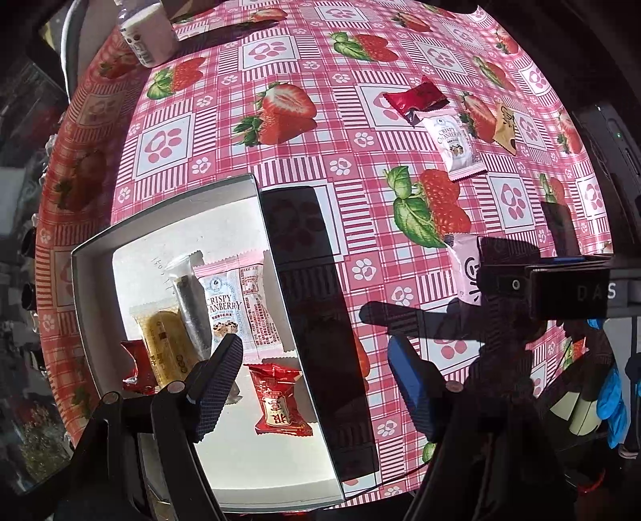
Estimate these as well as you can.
Input: Give a pixel on a red sweet, and its distance along the optical axis in cm.
Output: [279, 401], 16 cm
Input: I'd like the distance from the camera to the yellow cake bar. Round it.
Output: 16 cm
